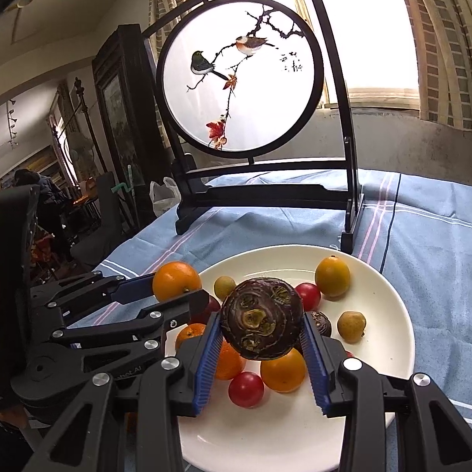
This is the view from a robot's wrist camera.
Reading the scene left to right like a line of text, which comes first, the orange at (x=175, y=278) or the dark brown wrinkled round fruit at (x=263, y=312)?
the orange

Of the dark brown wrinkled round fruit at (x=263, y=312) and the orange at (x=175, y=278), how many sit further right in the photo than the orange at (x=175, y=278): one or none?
one

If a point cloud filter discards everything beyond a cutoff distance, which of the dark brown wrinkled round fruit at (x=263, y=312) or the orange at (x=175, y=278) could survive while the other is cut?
the dark brown wrinkled round fruit

